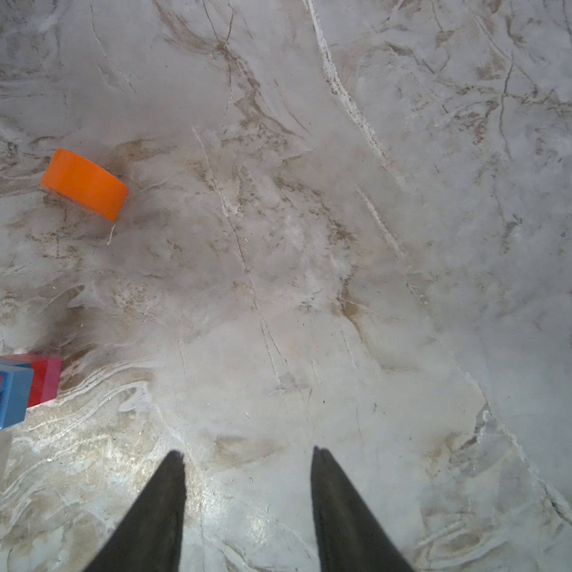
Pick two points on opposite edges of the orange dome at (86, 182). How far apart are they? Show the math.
True size: about 3.3 cm
Endpoints: (76, 203), (96, 164)
Apparent size = sqrt((96 - 76)^2 + (203 - 164)^2) = 44 px
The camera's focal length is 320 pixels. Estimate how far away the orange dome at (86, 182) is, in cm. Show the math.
Distance = focal length * true size / apparent size = 320 * 3.3 / 44 = 24.0 cm
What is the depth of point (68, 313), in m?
0.28
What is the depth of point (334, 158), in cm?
28.9
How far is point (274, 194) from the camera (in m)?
0.29
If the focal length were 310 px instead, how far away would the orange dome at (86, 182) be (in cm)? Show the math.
Distance = focal length * true size / apparent size = 310 * 3.3 / 44 = 23.2 cm
